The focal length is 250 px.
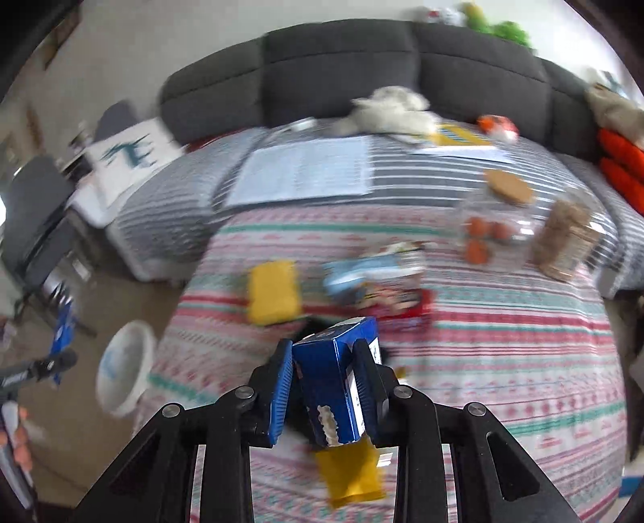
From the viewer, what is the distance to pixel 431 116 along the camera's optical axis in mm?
515

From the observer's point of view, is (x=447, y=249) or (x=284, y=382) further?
(x=447, y=249)

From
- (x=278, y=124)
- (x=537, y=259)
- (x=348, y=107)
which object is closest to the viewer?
(x=537, y=259)

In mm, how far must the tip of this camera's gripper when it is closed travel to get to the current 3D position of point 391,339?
172

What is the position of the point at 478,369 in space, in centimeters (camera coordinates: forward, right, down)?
(23.1, 17.6, 9.8)

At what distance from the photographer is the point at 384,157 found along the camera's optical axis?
440 millimetres

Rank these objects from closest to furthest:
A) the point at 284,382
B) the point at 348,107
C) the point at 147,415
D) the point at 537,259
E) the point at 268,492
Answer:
1. the point at 284,382
2. the point at 268,492
3. the point at 147,415
4. the point at 537,259
5. the point at 348,107

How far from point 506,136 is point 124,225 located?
4.027 feet

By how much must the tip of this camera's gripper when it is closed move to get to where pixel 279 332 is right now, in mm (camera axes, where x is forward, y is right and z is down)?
(178, -57, 27)

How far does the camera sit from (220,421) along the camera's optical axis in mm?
60

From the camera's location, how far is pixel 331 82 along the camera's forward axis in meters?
0.643

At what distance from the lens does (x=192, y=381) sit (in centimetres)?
27.4

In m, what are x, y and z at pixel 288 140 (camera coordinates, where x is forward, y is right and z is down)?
(0.625, -0.102, -0.410)

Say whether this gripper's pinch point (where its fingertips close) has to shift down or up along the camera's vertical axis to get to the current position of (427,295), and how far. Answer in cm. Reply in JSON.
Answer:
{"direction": "up", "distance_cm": 2.3}

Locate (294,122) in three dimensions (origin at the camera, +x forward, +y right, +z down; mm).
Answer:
(687, -95, -524)

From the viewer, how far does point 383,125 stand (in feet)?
1.650

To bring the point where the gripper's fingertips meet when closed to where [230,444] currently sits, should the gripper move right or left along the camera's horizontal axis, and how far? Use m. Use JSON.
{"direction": "left", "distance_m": 0.026}

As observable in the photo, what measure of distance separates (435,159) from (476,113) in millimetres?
492

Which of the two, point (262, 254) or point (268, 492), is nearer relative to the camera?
point (268, 492)

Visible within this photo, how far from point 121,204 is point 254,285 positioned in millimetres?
700

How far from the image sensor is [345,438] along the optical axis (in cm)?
11.0

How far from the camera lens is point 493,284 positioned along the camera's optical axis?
298 mm

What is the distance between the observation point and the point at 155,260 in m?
0.703

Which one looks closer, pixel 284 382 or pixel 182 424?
pixel 182 424

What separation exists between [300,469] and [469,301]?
0.286 m

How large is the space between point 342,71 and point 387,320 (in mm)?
840

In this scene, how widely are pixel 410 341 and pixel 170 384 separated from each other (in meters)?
0.318
